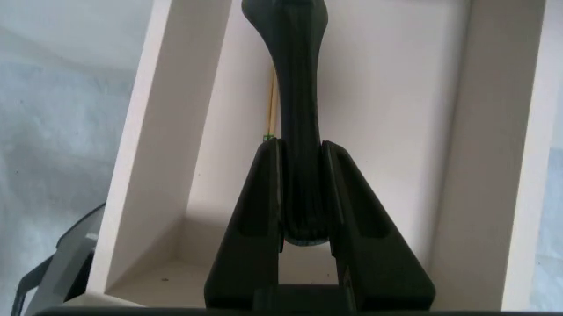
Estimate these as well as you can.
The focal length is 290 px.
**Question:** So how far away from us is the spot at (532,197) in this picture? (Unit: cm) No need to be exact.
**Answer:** around 20 cm

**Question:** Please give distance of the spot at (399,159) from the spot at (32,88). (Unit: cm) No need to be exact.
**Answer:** around 101 cm

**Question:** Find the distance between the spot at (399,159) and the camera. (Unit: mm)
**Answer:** around 333 mm

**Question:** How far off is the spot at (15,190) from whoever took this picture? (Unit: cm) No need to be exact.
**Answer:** around 85 cm

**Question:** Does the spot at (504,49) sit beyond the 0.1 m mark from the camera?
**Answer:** yep

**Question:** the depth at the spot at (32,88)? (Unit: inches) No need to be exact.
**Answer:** around 33 in

